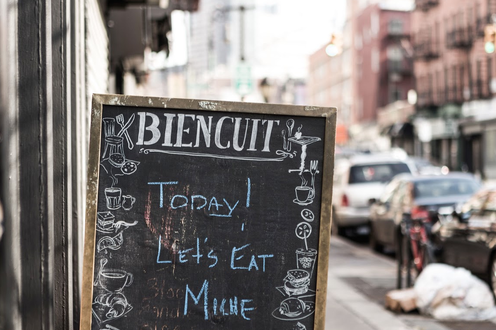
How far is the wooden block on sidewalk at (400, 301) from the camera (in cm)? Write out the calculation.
Opposite edges: (385, 300), (415, 300)
Real size ~ 36.0 cm
Size in the image = 415 - 385 = 30 px
Focal length ~ 910 px
Depth = focal length * real size / size in the image = 910 * 36.0 / 30 = 1092.0 cm
